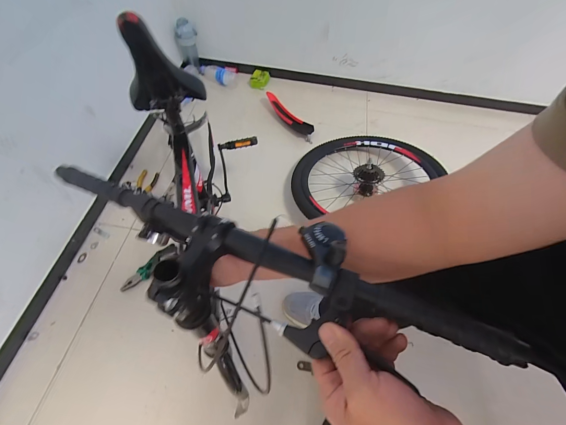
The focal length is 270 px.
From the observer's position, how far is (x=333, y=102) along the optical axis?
1315 mm

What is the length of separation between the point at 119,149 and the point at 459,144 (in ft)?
4.463

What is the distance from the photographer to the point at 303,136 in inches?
44.65

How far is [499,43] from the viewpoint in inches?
45.53

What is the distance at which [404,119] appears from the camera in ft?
4.057

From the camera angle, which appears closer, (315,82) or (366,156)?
(366,156)

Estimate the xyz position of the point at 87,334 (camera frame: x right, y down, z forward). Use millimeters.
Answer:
(-531, 331, 726)

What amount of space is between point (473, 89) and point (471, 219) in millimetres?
1328

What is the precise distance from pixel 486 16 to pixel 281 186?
105.5cm

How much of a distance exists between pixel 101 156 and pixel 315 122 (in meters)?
0.832

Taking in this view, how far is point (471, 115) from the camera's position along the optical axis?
3.970 ft

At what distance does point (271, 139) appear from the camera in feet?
3.691

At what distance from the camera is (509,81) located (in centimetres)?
121.3

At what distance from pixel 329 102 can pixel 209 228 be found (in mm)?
1193

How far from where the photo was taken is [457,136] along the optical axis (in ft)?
3.963

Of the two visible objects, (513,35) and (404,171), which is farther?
(513,35)

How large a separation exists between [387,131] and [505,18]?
59.3cm

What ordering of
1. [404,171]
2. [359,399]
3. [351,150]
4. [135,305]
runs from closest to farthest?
[359,399]
[135,305]
[404,171]
[351,150]

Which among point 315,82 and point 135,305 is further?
point 315,82

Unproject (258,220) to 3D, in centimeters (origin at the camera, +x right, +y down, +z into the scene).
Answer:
(-8.1, 2.5, 86.9)

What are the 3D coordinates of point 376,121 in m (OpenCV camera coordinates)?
(0.432, -0.420, 1.230)

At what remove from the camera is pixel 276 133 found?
45.05 inches

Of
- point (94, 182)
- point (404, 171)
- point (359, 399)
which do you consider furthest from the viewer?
point (404, 171)
